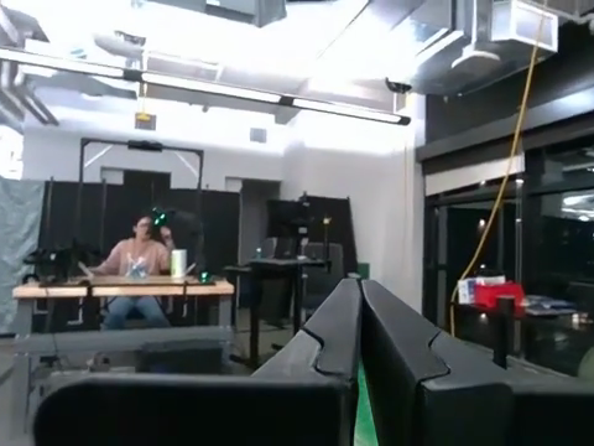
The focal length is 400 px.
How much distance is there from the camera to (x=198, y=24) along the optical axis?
3430mm

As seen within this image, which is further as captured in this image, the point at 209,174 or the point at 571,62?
the point at 209,174

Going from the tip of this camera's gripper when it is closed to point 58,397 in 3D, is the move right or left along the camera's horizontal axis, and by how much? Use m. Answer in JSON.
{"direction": "left", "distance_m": 0.038}

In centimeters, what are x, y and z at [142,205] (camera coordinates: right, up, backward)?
(-171.2, 19.9, -456.4)

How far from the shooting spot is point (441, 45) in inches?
126.13

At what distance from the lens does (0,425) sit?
241.6 centimetres

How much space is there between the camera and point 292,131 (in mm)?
5439

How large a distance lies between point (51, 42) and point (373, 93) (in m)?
3.23

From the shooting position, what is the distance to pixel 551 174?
365.5 cm

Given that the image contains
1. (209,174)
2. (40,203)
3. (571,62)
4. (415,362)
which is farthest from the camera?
(209,174)

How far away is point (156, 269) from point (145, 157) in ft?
6.79

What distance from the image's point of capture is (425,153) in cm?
502.2

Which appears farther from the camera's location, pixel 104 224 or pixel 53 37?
pixel 104 224

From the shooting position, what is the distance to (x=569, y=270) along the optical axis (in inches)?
134.93

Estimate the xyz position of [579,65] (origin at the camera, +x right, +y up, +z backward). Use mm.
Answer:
(2371, 1324, -3211)

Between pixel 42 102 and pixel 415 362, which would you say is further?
pixel 42 102

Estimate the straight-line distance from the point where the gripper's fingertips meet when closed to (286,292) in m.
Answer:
4.30

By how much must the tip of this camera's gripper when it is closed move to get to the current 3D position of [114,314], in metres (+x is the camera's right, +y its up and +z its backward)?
(-1.194, -0.570, -2.535)

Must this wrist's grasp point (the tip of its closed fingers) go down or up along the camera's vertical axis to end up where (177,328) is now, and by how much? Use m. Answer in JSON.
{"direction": "down", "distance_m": 0.665}

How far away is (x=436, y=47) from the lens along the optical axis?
3.27m

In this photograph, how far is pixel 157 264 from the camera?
3.10m

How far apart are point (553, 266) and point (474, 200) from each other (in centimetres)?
122.0

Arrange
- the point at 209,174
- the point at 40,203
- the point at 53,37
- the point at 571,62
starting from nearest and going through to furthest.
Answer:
the point at 571,62, the point at 53,37, the point at 40,203, the point at 209,174

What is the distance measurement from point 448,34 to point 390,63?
837 millimetres

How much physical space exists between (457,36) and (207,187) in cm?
322.7

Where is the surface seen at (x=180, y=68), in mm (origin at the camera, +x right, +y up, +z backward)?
(-1146, 1517, -4013)

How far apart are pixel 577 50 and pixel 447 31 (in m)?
1.18
